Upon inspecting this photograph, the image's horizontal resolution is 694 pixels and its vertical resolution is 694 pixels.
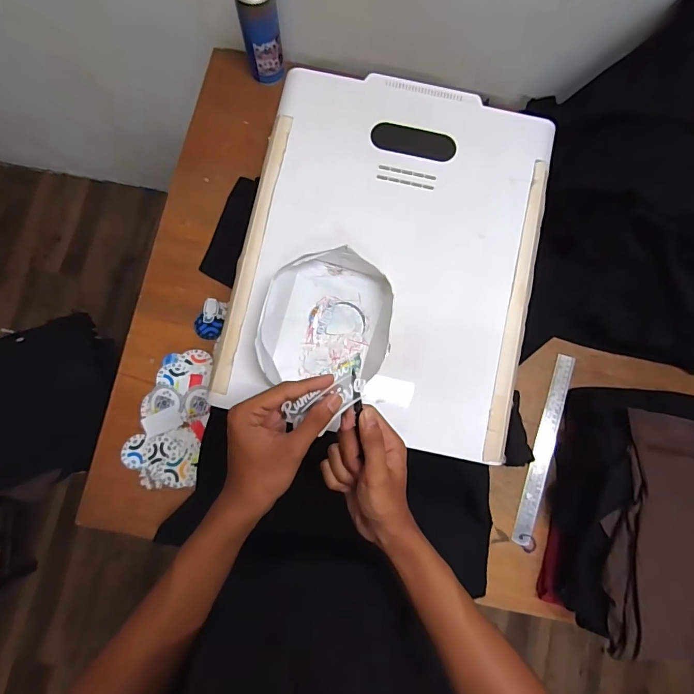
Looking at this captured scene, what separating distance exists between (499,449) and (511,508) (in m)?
0.214

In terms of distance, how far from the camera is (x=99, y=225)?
1.559 m

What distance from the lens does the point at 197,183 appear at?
75.4 cm

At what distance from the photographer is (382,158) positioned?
588 millimetres

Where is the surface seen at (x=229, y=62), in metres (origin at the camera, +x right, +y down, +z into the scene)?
(-0.230, -0.559, 0.809)

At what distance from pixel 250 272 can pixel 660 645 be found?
85.2 centimetres

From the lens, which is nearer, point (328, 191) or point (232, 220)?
point (328, 191)

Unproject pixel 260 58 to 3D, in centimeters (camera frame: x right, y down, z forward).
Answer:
(-15.5, -51.9, 74.1)

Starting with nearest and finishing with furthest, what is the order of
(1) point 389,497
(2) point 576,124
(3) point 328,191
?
(1) point 389,497 < (3) point 328,191 < (2) point 576,124

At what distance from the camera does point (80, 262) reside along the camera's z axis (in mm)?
1528

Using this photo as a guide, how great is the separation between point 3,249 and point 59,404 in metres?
1.045

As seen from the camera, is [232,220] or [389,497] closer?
[389,497]

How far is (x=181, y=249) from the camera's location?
0.725 m

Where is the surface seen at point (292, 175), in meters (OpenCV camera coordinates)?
(-0.076, -0.241, 0.579)

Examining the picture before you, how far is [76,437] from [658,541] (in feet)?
3.651

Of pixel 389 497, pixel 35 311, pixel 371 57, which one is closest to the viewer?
pixel 389 497

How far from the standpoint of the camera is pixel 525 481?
690mm

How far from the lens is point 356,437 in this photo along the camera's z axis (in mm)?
403

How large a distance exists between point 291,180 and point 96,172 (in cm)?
143.6

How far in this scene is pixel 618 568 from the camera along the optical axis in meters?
0.559

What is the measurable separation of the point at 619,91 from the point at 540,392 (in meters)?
0.471

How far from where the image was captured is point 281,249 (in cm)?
56.6

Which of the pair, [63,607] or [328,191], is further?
[63,607]
